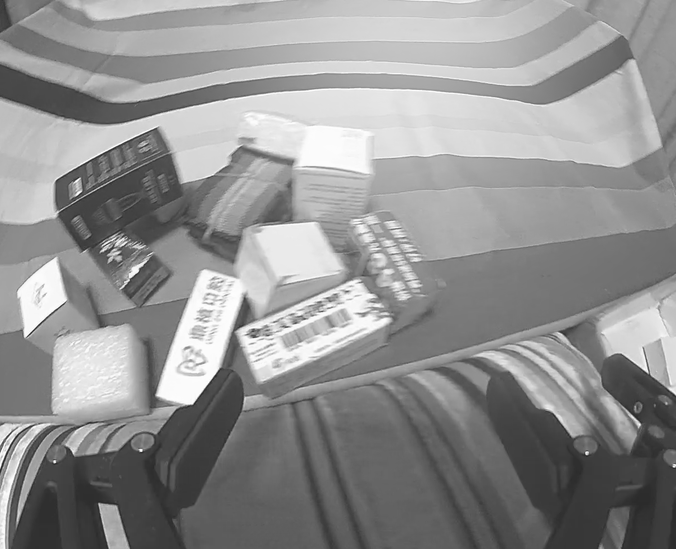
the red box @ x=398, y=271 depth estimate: 183 millimetres
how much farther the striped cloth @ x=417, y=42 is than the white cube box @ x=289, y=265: 262 millimetres
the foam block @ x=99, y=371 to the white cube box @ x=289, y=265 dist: 123 millimetres
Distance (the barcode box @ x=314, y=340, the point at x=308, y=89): 331 millimetres
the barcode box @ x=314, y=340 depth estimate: 170 millimetres
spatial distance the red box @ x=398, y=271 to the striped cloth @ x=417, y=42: 452 millimetres
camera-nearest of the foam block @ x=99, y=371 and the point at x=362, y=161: The foam block @ x=99, y=371
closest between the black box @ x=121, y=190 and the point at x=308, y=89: The black box @ x=121, y=190
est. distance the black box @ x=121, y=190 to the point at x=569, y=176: 451 millimetres
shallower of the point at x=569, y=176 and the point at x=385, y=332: The point at x=385, y=332
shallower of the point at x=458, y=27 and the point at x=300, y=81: The point at x=300, y=81
